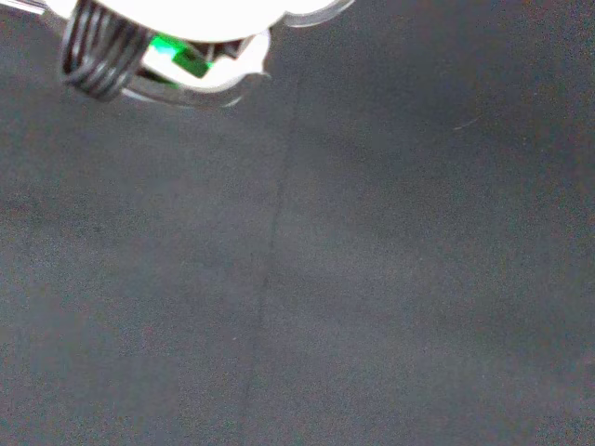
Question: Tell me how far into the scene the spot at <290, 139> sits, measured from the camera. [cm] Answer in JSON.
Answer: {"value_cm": 36.5}

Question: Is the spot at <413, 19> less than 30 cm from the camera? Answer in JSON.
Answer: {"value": false}

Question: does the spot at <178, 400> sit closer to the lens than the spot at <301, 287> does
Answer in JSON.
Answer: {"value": true}

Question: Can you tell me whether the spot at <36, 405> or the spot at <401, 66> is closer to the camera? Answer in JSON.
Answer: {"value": "spot at <36, 405>"}

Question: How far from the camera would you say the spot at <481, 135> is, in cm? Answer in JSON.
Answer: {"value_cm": 42.0}

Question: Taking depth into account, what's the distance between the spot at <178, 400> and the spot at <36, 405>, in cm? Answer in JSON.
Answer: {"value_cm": 6.0}

